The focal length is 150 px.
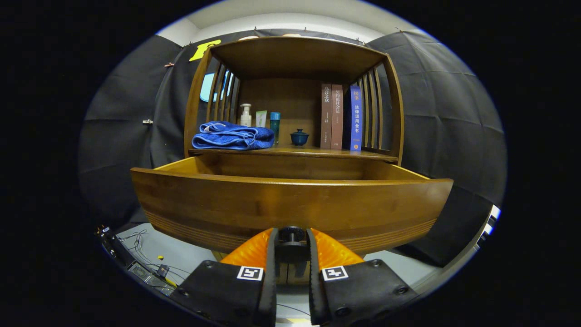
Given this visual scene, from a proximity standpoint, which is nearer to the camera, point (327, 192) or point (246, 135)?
point (327, 192)

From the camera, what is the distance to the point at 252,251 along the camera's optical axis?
0.094 metres

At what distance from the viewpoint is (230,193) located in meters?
0.140

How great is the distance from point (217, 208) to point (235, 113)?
1.874ft

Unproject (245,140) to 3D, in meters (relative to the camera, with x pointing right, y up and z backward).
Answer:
(-0.099, 0.068, -0.286)

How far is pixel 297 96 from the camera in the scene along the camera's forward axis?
59.0 cm

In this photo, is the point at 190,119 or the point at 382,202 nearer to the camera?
the point at 382,202

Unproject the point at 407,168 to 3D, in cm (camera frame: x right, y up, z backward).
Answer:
(68.8, 1.0, -71.2)

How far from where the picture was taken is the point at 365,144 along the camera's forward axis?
1.628 ft

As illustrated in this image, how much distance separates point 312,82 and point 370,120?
338 millimetres

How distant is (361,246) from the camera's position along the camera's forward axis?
0.160 m

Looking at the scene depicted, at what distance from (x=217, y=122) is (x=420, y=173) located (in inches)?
38.89

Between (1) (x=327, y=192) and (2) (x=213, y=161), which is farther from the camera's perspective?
(2) (x=213, y=161)

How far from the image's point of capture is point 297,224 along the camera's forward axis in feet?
0.489

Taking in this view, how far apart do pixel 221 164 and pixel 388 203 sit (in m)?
0.424

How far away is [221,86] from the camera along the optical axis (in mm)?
396

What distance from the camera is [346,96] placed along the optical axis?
1.536ft
